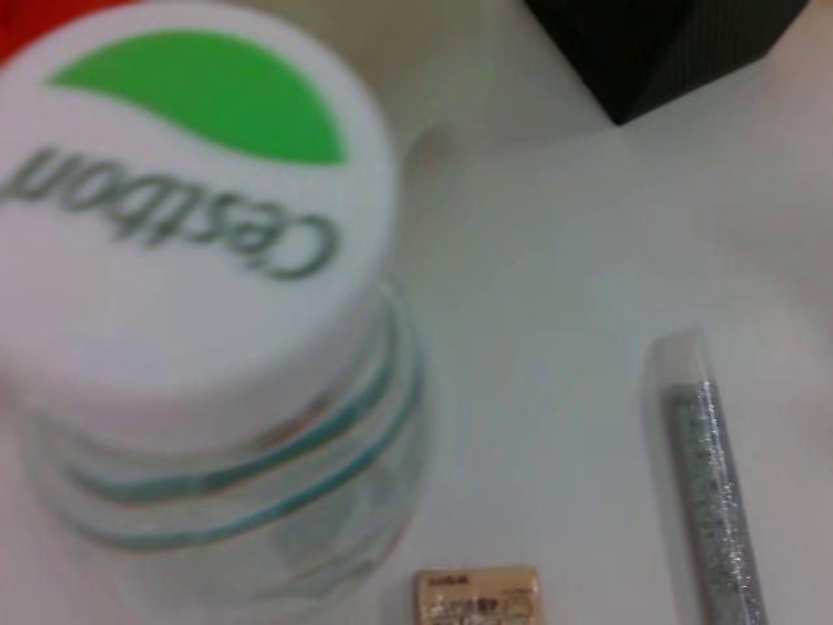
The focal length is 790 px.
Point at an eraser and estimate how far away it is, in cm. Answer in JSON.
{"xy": [475, 600], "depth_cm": 20.4}
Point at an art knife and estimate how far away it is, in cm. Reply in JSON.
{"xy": [710, 495], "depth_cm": 22.6}
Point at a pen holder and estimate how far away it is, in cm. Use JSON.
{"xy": [664, 39], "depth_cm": 23.9}
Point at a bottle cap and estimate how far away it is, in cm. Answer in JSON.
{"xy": [171, 195], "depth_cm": 5.5}
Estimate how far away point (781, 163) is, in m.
0.28
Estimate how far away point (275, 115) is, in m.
0.06
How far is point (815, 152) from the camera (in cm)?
28.2
